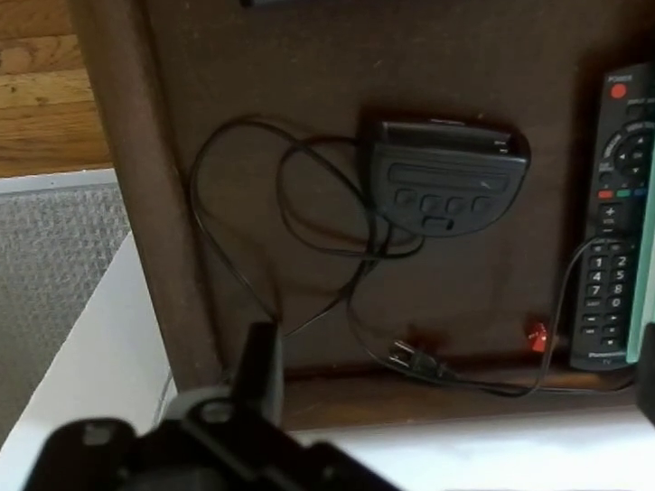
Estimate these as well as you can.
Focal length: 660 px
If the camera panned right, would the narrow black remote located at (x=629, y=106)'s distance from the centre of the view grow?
No.
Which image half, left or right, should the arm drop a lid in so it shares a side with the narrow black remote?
Right.
